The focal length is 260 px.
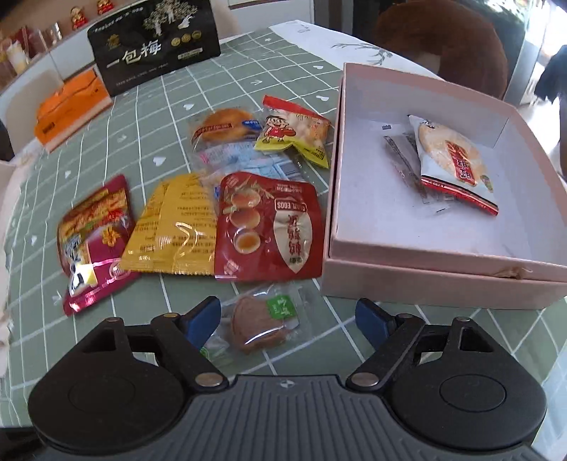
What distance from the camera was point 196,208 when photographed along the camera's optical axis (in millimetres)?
181

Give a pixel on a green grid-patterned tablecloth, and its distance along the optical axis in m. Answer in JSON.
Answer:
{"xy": [149, 117], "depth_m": 0.304}

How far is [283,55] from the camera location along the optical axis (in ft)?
1.216

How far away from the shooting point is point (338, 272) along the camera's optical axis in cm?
12.9

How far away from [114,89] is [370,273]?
54.1 centimetres

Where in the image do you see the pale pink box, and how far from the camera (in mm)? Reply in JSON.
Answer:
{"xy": [425, 279], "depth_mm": 120}

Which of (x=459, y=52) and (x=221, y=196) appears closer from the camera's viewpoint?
(x=221, y=196)

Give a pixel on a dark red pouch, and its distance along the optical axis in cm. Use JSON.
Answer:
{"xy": [268, 227], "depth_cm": 17.3}

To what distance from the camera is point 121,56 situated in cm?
32.8

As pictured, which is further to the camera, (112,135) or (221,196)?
(112,135)

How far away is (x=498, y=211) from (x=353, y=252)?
6.92 inches

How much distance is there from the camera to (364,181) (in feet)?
0.698

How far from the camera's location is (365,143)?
0.774 ft

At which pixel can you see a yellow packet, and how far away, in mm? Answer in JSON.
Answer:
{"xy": [174, 231], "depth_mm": 173}

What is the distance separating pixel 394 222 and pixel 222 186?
0.132 m

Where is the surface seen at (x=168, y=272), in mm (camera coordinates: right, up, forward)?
(-81, -22, 168)

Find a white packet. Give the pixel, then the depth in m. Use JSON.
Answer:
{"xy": [453, 159], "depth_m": 0.191}

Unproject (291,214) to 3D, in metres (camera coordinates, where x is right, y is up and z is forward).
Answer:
(0.003, 0.017, 0.180)

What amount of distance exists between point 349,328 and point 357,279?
43 mm

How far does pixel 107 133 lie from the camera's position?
0.988ft

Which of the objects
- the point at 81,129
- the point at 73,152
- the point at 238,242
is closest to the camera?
the point at 238,242

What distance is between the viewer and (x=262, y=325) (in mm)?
154

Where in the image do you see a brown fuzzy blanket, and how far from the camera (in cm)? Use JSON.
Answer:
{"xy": [450, 46], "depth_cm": 54.1}
